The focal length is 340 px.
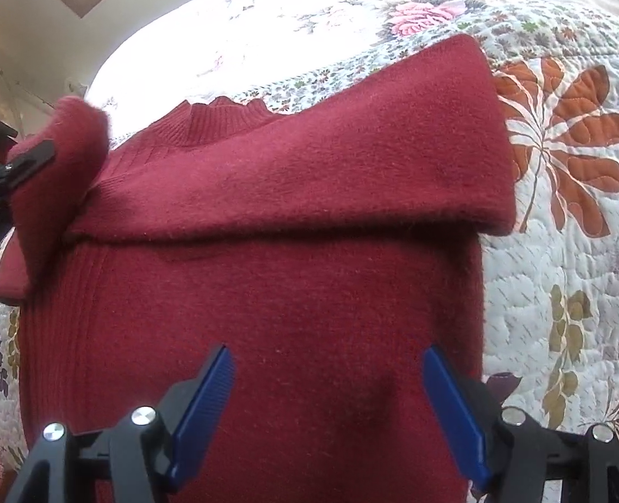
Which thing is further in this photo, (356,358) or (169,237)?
(169,237)

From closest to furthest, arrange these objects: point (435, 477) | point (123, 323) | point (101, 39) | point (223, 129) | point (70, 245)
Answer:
point (435, 477)
point (123, 323)
point (70, 245)
point (223, 129)
point (101, 39)

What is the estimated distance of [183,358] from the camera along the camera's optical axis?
16.4 centimetres

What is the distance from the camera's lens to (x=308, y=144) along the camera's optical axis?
190 millimetres

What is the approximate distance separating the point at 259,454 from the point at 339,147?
0.163 metres

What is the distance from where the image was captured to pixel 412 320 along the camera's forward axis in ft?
0.444

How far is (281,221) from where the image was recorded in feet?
0.527

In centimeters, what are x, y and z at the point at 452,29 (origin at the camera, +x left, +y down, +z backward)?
(-12.7, -20.8, -23.8)

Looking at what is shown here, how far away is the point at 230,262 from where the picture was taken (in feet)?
0.568

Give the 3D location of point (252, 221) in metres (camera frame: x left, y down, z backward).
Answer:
(0.029, -0.015, -0.166)

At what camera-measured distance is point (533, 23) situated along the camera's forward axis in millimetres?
181

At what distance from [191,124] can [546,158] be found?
1.115 ft

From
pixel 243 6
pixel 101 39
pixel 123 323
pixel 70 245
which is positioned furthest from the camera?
pixel 101 39

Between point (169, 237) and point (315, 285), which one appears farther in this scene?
point (169, 237)

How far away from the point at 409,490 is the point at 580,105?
0.881 feet

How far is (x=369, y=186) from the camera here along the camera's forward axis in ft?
0.489

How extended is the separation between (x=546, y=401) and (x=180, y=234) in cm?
24.3

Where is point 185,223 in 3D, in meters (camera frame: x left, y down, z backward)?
(0.075, -0.017, -0.191)

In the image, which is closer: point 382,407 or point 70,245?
point 382,407

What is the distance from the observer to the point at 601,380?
0.154 meters

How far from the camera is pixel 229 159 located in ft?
0.756

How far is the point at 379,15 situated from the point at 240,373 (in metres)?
0.644

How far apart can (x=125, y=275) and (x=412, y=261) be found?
0.605 feet
